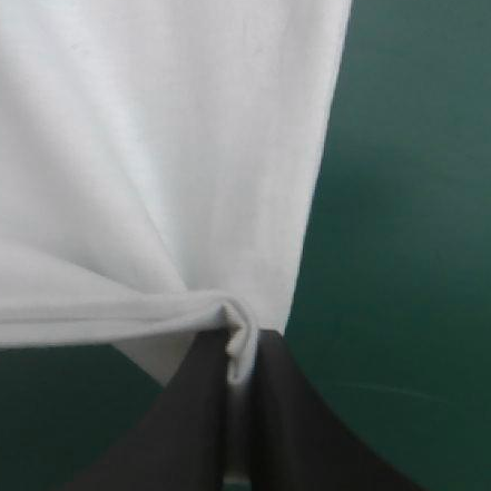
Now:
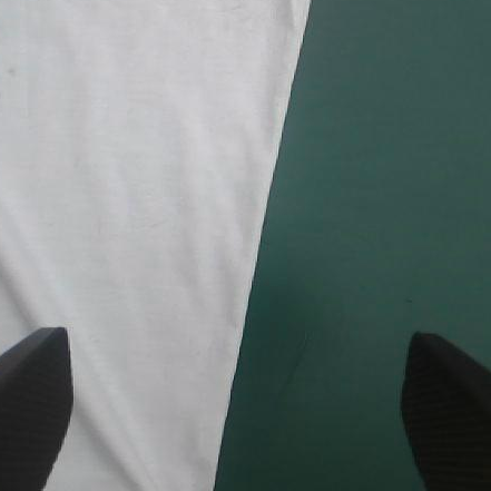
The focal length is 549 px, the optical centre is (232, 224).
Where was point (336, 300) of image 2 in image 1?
[393, 284]
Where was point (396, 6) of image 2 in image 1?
out of view
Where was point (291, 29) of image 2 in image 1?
out of view
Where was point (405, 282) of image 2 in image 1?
out of view
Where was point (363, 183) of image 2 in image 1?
[467, 88]
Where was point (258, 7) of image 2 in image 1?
out of view
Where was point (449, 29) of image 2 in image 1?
out of view
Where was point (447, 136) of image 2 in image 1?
out of view
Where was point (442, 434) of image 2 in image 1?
on the gripper
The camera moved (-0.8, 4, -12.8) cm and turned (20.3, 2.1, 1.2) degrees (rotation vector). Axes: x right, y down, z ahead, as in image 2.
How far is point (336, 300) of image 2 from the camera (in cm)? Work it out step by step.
In image 1: (393, 284)
Lens distortion: small
Corrected for the turn = (393, 284) rotated by (-20.3, -2.1, -1.2) degrees = (391, 493)
Parallax in y = 493 - 300 = 193 px
Pixels from centre = 493 - 224 = 269 px
Depth = (focal length * move down - pixels from centre * move ahead) / parallax = (549 * 4 - 269 * (-12.8)) / 193 = (2196 - (-3443.2)) / 193 = 5639.2 / 193 = 29.2 cm
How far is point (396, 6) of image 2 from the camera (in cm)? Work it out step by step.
In image 1: out of view, so can't triangulate
Estimated depth ≈ 30.4 cm
